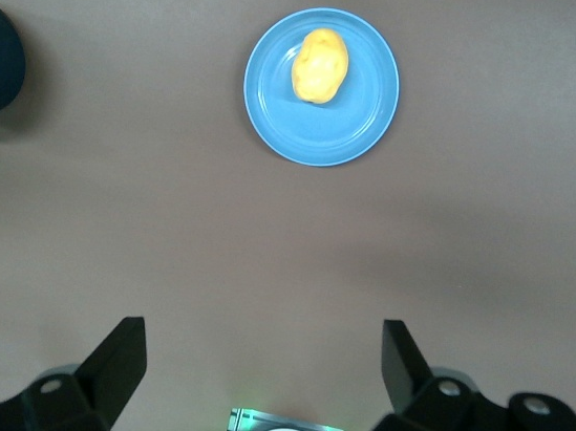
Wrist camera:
You're trying to reach the plate at column 325, row 134. Move left or right?
Right.
How much more must the gripper move forward for its fingers to be level with the plate at column 325, row 134? Roughly is fine.
16 in.
In the wrist-mounted camera's picture, how far above or below the tool's aim does the plate at column 325, row 134 appear? Roughly is fine.
Up 3 in.
